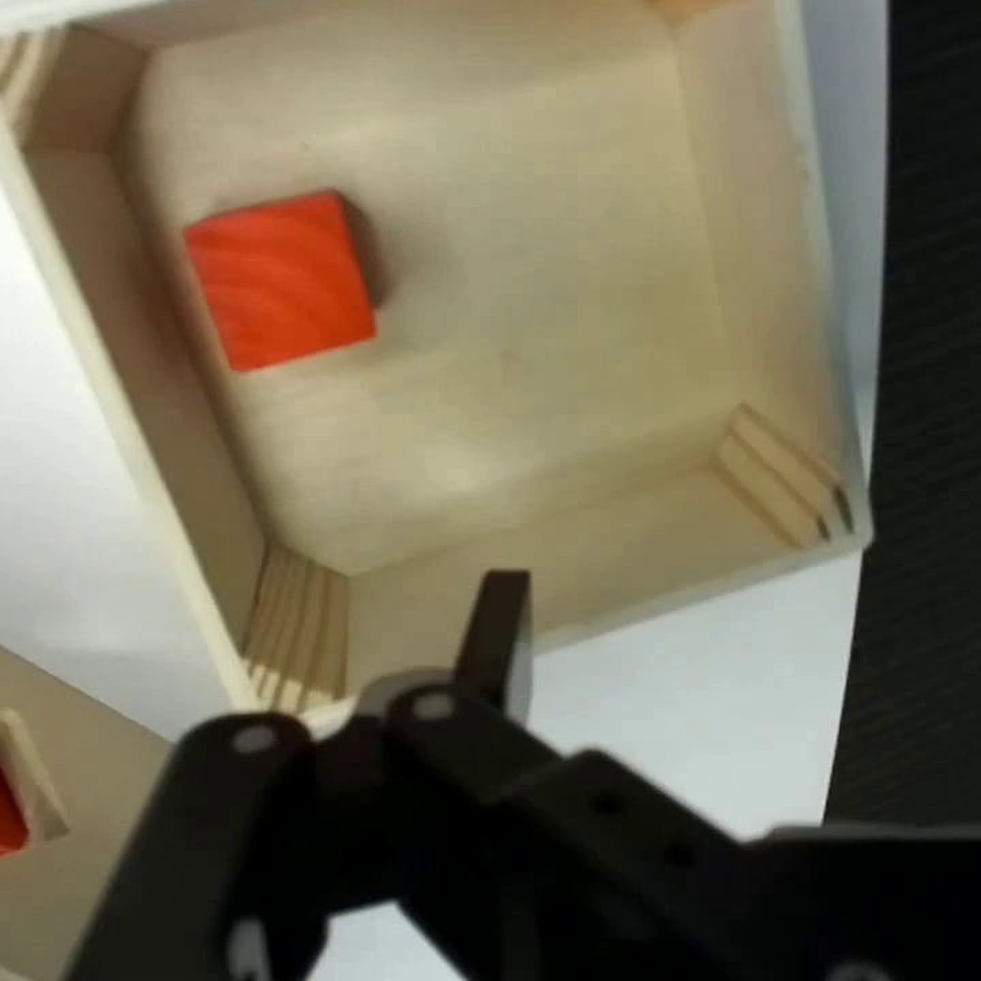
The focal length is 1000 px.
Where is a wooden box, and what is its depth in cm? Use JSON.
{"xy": [578, 427], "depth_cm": 25.1}
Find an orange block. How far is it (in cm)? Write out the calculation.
Location: (269, 250)
Opposite edges: (204, 301), (355, 259)
Apparent size = √((355 - 204)² + (301 - 259)²) = 157 px
Actual size ≈ 3.0 cm
Depth = focal length × actual size / apparent size = 1000 × 3.0 / 157 = 19.1 cm
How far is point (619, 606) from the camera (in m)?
0.206
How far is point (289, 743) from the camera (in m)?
0.107
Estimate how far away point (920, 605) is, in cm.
121.0
